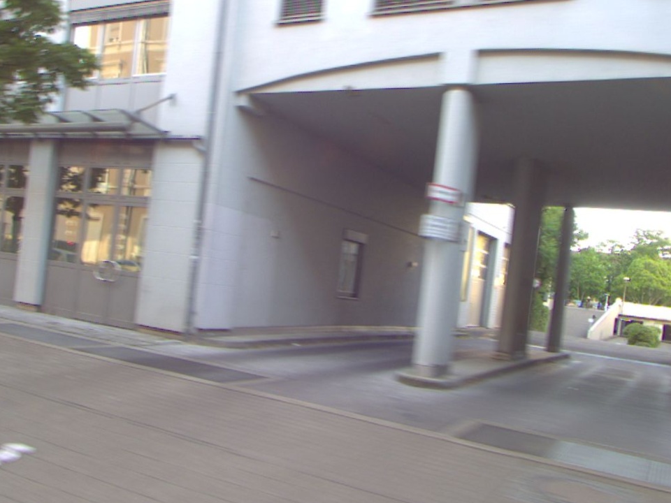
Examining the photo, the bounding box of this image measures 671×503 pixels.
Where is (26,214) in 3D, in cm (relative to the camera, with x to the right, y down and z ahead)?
(-639, -75, 1379)

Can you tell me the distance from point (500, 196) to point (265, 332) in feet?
31.7

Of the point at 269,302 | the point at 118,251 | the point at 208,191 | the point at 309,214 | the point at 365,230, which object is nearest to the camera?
the point at 208,191

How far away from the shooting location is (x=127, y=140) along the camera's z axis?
12.9m

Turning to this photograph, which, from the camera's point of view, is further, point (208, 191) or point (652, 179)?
point (652, 179)

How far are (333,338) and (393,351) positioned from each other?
135 cm

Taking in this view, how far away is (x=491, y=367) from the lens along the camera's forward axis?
12.8m

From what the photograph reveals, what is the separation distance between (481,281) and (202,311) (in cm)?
2333

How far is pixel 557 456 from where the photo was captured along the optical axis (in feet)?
21.5

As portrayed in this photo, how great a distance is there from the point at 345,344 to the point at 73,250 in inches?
240

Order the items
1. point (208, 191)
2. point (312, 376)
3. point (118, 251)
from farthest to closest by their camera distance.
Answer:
point (118, 251) → point (208, 191) → point (312, 376)

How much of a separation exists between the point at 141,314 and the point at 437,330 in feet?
17.7

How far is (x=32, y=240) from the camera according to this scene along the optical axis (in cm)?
1367

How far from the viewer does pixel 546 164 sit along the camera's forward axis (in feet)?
50.5

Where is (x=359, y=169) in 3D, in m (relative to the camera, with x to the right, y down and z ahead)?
(0.55, -1.92, 17.04)

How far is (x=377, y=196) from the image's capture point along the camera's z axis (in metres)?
18.2

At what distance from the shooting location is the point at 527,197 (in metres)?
14.9

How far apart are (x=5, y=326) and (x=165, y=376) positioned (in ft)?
14.2

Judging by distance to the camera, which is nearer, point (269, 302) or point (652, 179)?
point (269, 302)

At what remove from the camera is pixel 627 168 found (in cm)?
1491

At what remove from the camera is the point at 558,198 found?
65.0ft

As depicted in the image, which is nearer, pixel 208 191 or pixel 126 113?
pixel 208 191

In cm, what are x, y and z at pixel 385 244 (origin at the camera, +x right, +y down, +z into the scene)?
(133, -16, 1905)
